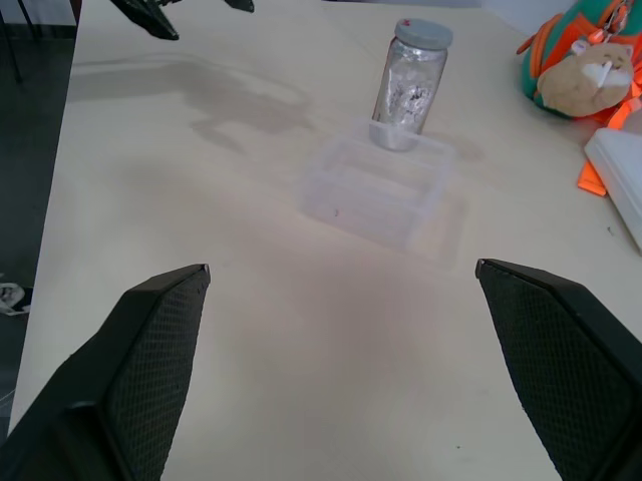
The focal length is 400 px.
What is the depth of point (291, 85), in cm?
47.0
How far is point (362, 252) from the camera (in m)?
0.296
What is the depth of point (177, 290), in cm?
8.0
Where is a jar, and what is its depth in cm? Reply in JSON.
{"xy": [417, 54], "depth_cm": 35.0}
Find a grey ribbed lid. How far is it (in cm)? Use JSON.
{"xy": [422, 34], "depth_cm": 34.6}
